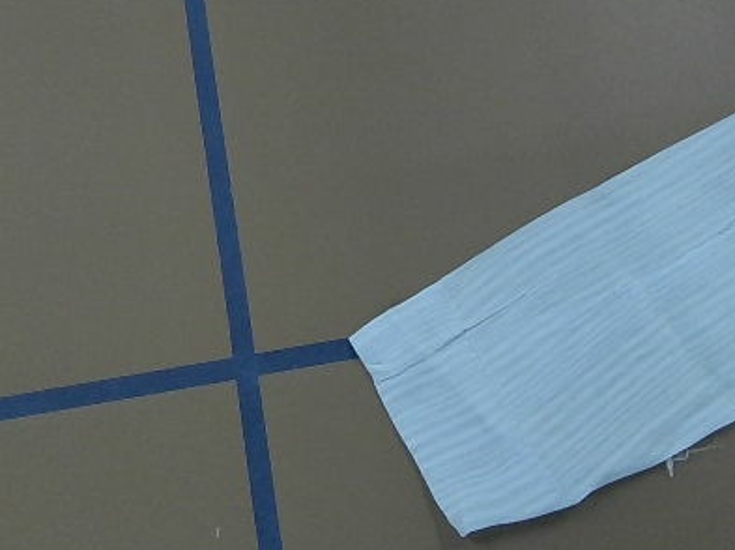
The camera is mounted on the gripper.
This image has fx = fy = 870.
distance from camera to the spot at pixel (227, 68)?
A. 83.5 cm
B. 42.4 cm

B

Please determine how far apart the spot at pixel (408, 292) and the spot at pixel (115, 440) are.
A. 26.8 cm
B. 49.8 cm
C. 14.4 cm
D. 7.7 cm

C

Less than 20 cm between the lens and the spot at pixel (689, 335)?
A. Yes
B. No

B

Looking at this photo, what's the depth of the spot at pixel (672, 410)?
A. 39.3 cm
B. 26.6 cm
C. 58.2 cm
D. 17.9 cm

A

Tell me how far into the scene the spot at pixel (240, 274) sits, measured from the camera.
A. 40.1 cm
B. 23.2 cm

A

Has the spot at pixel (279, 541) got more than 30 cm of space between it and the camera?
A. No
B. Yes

B

